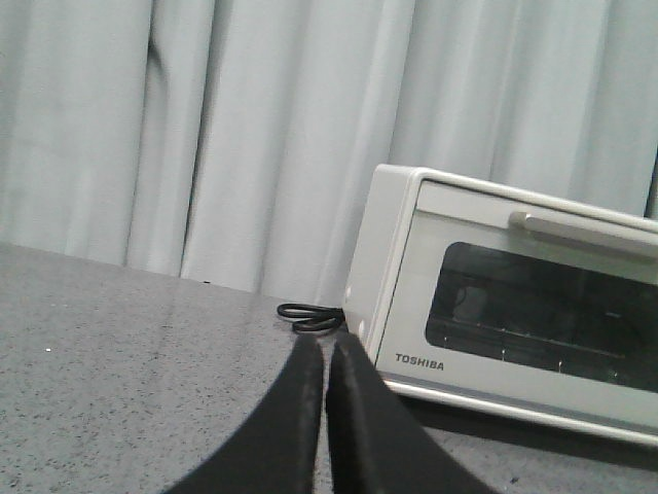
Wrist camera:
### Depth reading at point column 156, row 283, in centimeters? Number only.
63.2

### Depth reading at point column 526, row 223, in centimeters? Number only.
37.7

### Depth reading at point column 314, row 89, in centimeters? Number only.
66.3

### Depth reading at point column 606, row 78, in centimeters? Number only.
69.6

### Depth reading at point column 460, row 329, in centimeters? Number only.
40.8

